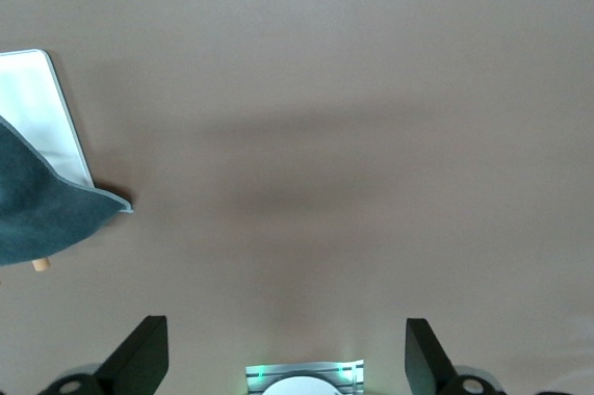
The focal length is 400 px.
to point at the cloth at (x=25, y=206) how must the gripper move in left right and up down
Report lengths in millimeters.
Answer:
left: 303, up: 2
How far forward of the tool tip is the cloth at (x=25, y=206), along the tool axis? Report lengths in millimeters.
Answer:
269
